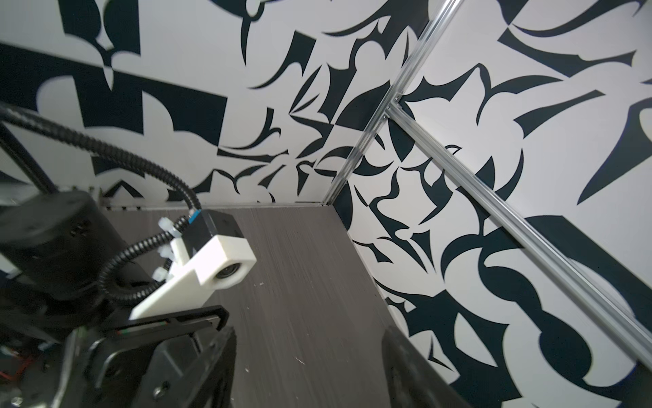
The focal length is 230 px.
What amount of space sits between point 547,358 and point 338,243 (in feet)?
1.778

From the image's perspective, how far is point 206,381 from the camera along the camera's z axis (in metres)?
0.065

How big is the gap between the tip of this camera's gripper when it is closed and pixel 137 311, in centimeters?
14.1

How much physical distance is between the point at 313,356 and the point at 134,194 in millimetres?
608

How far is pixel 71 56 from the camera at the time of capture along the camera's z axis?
38.9cm

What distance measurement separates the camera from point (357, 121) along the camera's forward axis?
757 mm

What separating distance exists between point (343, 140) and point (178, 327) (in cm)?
72.3

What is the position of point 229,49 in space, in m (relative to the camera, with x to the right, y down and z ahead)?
(-0.168, -0.305, 0.473)

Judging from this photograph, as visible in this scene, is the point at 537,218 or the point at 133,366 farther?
the point at 537,218

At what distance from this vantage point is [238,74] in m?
0.513

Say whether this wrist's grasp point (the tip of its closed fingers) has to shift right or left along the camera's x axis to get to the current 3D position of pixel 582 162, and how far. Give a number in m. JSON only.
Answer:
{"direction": "right", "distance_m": 0.492}

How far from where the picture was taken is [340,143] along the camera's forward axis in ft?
2.629

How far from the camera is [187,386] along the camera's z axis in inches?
2.48

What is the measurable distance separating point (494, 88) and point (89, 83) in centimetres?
83.3

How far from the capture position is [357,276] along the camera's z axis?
0.746 metres

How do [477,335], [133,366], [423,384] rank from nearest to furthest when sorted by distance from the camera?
[423,384] → [133,366] → [477,335]

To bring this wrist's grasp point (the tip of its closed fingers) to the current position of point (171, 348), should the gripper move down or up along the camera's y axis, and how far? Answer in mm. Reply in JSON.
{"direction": "down", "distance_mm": 37}

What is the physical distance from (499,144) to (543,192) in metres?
0.126

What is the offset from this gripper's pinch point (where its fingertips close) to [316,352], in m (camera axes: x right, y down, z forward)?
(0.014, 0.270, 0.441)

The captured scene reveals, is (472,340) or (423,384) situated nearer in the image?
(423,384)

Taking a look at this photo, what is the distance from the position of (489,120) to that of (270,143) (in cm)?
55.7

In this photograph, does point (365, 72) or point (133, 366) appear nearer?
point (133, 366)

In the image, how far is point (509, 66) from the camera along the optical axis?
0.494 meters

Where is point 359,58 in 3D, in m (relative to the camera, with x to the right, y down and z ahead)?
(0.127, -0.366, 0.602)

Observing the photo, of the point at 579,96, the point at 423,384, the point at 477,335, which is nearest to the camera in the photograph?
the point at 423,384

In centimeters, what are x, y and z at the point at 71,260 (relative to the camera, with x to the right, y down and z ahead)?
(-16.8, 3.5, 16.0)

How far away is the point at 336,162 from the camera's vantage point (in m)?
0.855
